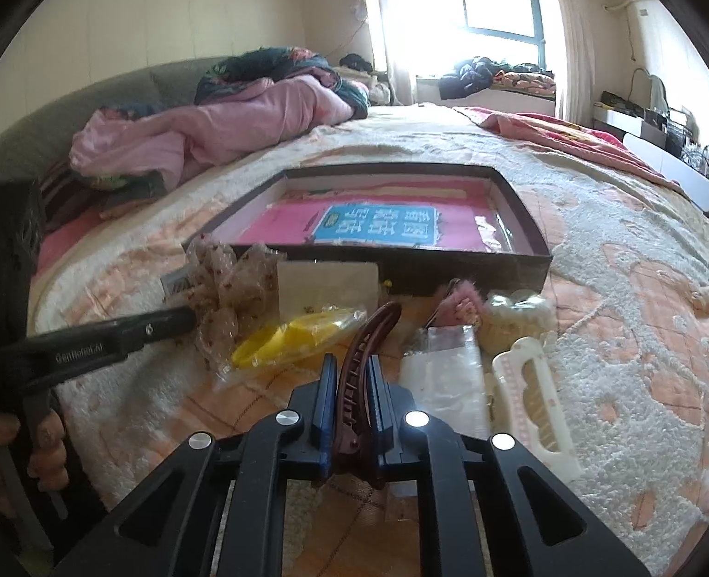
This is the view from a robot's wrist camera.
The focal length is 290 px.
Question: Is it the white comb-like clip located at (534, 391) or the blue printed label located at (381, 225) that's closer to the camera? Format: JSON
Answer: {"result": "white comb-like clip"}

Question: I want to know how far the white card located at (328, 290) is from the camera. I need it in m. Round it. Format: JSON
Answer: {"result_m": 0.18}

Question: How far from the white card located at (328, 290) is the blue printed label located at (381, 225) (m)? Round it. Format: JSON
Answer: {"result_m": 0.13}

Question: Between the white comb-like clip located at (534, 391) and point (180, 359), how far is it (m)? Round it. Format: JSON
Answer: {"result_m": 0.21}

